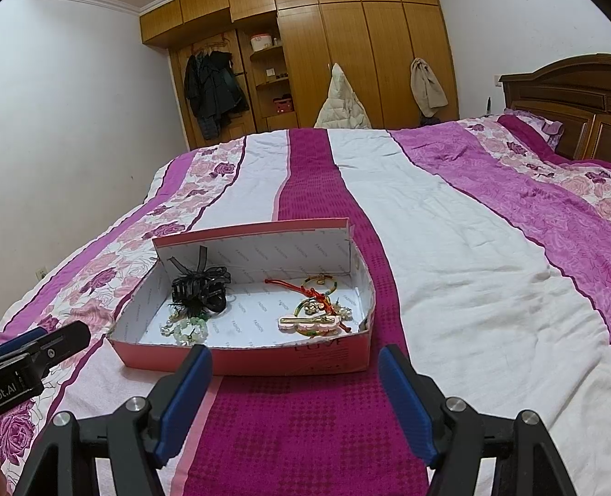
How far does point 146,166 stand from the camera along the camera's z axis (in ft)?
7.37

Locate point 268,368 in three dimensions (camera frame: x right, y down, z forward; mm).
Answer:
(-32, 104, 228)

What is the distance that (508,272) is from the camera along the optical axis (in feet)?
1.00

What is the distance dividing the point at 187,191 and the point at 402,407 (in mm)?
1052

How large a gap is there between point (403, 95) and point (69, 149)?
2731 millimetres

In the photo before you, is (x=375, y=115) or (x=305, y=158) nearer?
(x=305, y=158)

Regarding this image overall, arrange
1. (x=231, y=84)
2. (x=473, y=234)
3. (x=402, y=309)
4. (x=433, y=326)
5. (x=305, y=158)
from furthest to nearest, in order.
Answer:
(x=231, y=84) → (x=305, y=158) → (x=473, y=234) → (x=402, y=309) → (x=433, y=326)

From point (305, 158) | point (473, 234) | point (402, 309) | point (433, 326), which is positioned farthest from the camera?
point (305, 158)

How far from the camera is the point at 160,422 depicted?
59 millimetres

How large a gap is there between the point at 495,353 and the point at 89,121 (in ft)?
8.06

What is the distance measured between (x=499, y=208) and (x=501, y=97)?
1.76m

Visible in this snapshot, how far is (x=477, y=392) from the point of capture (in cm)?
17.7

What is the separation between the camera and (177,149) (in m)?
2.82

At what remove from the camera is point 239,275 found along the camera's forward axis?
0.38 m

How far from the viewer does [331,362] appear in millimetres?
224

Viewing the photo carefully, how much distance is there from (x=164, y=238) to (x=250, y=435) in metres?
0.28

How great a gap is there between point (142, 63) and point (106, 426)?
10.671 feet

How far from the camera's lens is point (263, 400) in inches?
8.35

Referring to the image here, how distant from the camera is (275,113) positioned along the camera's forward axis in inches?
107.99

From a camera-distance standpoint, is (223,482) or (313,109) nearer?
(223,482)

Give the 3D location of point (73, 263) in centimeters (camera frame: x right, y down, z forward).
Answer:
(-62.5, 2.5, 57.5)

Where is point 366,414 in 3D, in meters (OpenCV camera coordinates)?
(0.049, 0.127, 0.187)

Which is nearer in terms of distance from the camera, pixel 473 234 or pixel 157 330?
pixel 157 330
